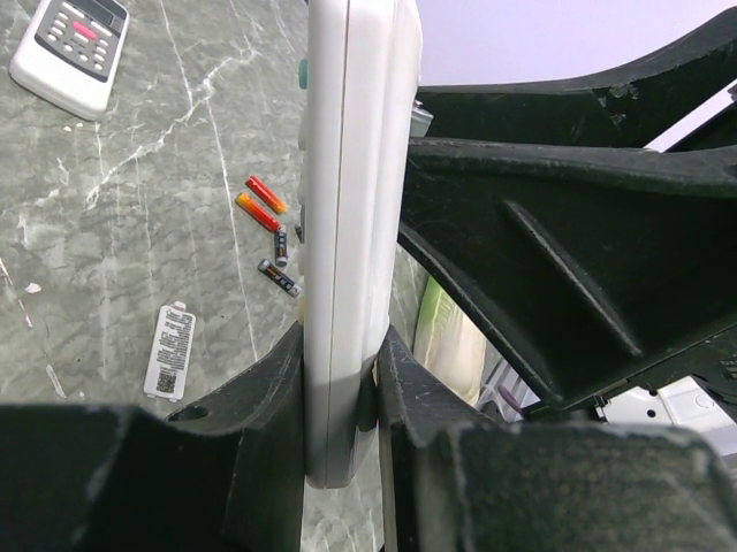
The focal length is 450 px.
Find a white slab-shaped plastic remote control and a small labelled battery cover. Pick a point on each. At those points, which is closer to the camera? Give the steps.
White slab-shaped plastic remote control: at (364, 46), depth ≈ 7.3 cm
Small labelled battery cover: at (165, 382), depth ≈ 26.4 cm
Compare the depths: 7.3 < 26.4
Closer: white slab-shaped plastic remote control
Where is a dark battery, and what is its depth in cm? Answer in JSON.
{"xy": [274, 275], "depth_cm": 37.7}
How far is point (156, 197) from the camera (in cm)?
32.4
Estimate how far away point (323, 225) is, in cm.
8.8
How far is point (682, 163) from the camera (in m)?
0.091
